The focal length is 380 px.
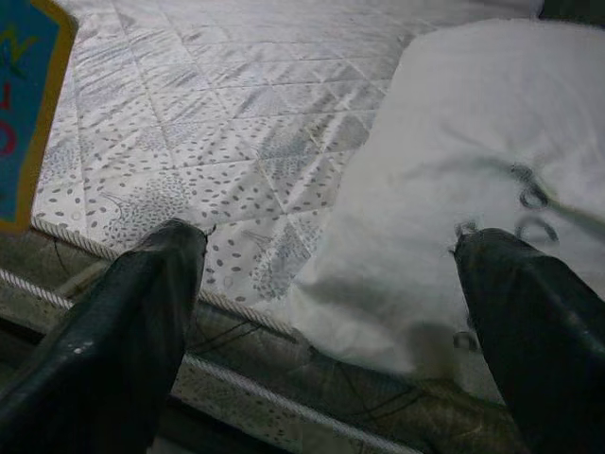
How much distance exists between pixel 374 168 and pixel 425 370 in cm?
15.8

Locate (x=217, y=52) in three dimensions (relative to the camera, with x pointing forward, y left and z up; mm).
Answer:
(721, 157, 318)

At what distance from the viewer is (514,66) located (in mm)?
359

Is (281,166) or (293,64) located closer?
(281,166)

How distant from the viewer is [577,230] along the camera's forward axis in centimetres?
22.7

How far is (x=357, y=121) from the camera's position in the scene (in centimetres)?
58.6

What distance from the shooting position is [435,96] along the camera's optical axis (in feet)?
1.184

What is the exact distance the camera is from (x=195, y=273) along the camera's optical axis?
92mm

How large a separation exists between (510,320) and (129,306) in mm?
72

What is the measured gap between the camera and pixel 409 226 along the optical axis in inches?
10.38

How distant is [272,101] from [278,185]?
0.208 meters

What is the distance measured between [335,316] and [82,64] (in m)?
0.606

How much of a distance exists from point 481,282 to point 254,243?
307mm

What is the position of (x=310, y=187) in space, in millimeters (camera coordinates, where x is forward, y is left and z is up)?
(458, -10, 42)

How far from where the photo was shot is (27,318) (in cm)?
45.8

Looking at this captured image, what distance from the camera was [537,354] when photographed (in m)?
0.071

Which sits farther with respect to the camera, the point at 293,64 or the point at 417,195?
the point at 293,64

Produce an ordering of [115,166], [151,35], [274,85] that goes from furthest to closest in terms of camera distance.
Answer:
[151,35] > [274,85] > [115,166]

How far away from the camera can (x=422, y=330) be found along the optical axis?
10.11 inches

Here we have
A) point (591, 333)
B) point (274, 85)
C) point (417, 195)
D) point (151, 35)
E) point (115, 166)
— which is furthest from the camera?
point (151, 35)

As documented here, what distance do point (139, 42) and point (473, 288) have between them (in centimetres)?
79.6

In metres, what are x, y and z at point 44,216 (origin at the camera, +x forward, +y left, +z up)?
(0.380, 0.253, 0.007)

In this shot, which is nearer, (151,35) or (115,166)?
(115,166)
